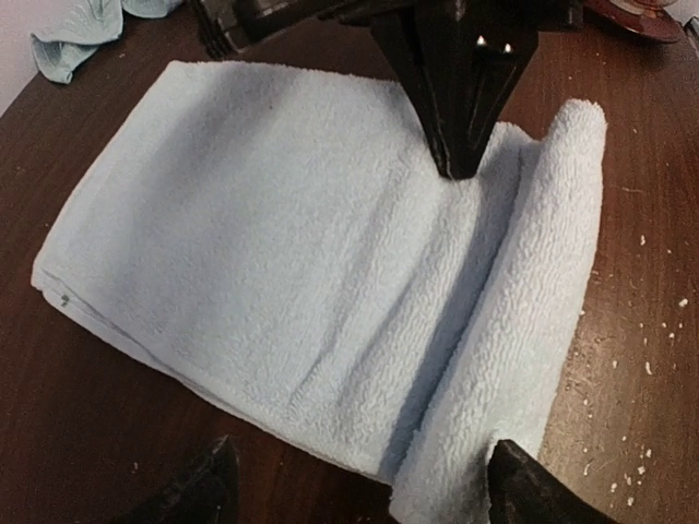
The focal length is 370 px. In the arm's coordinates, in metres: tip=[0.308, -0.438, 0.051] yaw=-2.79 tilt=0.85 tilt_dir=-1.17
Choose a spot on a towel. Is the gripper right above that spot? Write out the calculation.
Towel: pixel (265, 239)
Going straight down, the gripper lands at: (367, 457)
Offset right in the picture: about -0.043 m
Offset up in the picture: about 0.084 m
Picture right, in the arm's axes = (cos(yaw), sin(yaw)) = (cos(-2.79), sin(-2.79)) = (-0.939, -0.344)
Picture up, in the arm's axes = (-sin(yaw), cos(yaw)) = (0.344, -0.939)
Move = offset right * picture right + offset up * picture up = -0.043 * (-0.939, -0.344) + 0.084 * (0.344, -0.939) = (0.069, -0.064) m
Target = tip + move = (0.308, -0.438) + (0.069, -0.064) = (0.377, -0.502) m
Length of the move = sqrt(0.069^2 + (-0.064)^2) = 0.094 m
Lined up (within 0.02 m)? 0.094 >= 0.02, so no
